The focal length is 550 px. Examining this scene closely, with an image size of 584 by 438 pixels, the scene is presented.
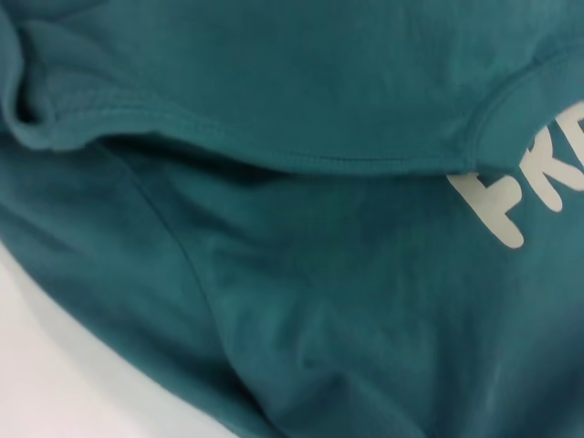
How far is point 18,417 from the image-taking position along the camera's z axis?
162mm

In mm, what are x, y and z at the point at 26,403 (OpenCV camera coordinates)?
(-76, 53, 163)

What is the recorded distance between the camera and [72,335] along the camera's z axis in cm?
17.2

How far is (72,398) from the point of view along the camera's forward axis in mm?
169

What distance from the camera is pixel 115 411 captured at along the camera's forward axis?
0.173 meters

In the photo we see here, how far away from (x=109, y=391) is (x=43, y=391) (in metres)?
0.019

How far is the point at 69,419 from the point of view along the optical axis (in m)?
0.167

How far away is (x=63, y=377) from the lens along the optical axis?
0.169 m

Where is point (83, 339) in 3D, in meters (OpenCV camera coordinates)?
(-0.062, 0.036, 0.173)

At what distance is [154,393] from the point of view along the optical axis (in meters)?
0.179

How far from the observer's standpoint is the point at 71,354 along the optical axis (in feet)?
0.560
